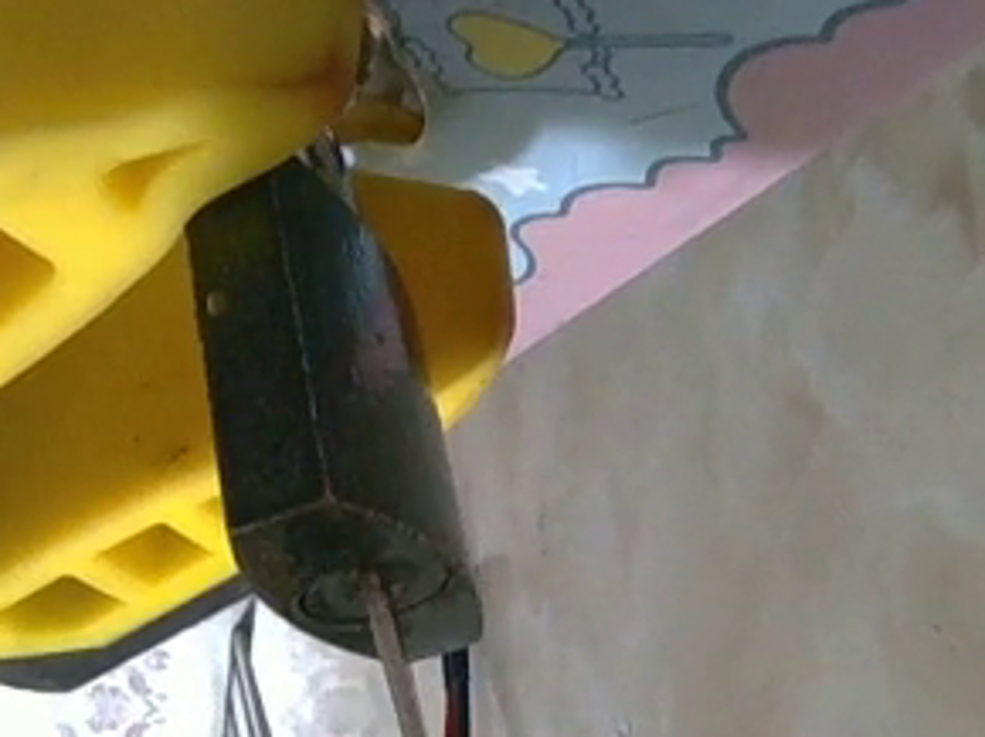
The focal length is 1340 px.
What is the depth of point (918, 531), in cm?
15.0
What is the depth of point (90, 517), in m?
0.119
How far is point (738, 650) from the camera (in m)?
0.190
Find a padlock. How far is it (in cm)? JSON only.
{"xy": [317, 409], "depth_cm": 8.7}
